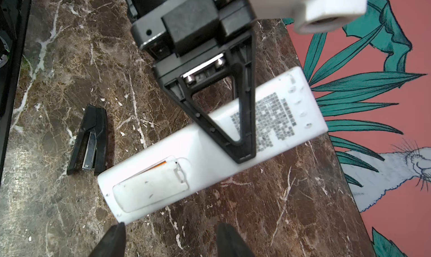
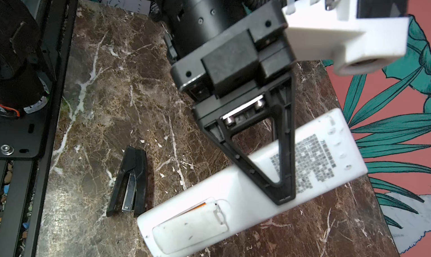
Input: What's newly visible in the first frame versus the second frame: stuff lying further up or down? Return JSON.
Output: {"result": "down"}
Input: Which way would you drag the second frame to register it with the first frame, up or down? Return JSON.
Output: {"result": "up"}
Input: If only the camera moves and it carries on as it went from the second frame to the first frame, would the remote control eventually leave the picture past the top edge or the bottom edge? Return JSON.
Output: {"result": "the top edge"}
